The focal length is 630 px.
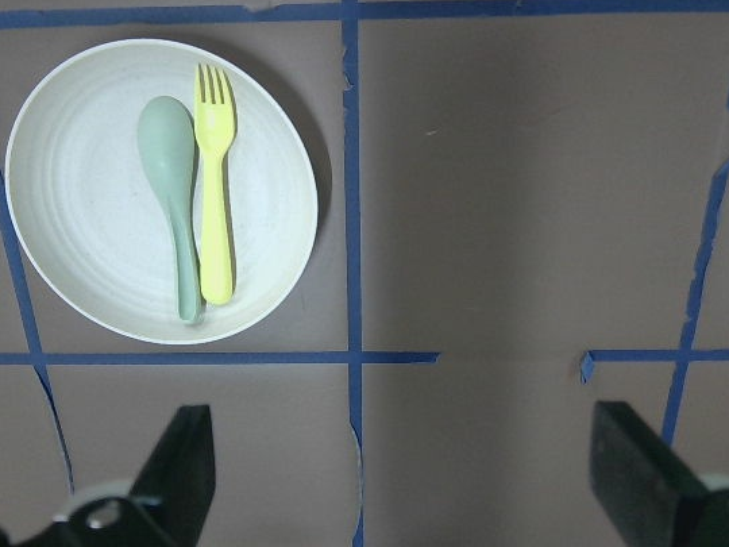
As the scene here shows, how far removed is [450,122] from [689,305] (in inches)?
8.47

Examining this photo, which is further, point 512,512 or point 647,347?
point 512,512

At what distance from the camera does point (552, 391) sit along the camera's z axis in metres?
0.47

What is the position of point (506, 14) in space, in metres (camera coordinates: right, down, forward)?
(0.085, -0.154, 0.374)

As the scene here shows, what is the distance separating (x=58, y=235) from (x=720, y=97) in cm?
43.3

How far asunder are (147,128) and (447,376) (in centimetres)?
26.9

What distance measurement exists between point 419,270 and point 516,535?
9.92 inches

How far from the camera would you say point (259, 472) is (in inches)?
19.93

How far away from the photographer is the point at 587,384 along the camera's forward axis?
0.47 m

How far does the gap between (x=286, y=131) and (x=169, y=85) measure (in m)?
0.08

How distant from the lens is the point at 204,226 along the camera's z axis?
0.41m

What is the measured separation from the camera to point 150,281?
437mm

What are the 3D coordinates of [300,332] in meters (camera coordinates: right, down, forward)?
(-0.047, 0.043, 0.458)

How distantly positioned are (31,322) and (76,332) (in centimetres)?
3.3

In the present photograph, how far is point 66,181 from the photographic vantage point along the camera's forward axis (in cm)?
41.0

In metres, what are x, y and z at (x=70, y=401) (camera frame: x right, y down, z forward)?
(-0.226, 0.099, 0.484)

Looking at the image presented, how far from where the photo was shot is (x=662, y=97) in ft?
1.29

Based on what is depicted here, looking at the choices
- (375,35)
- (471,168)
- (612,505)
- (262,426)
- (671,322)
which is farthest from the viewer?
(262,426)

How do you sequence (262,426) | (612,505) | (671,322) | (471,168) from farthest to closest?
(262,426) → (671,322) → (471,168) → (612,505)

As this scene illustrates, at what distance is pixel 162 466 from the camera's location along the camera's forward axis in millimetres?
115

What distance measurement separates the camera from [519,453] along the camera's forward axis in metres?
0.50

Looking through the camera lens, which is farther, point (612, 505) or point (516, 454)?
point (516, 454)

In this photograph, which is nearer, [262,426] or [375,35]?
[375,35]
